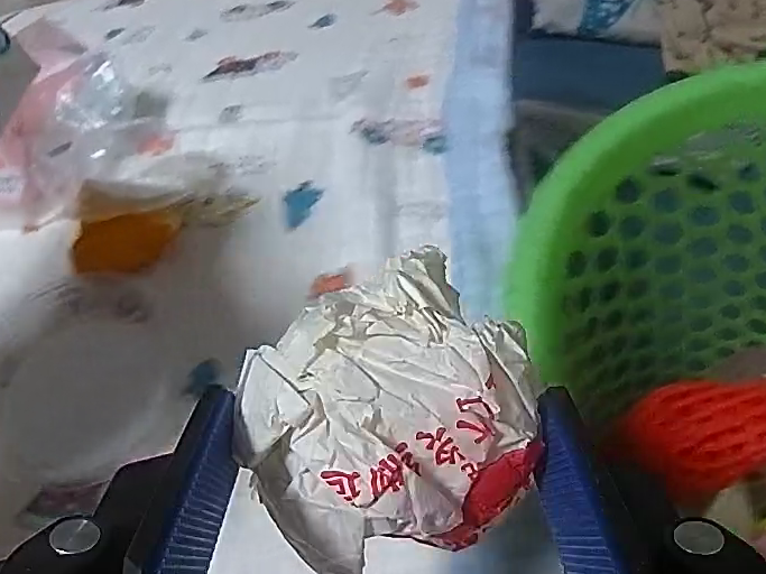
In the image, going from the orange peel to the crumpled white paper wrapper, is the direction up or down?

down

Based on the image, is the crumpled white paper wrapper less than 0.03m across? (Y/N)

N

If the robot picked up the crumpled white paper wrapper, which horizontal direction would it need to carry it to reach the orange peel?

left

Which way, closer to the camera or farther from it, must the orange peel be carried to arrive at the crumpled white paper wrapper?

closer

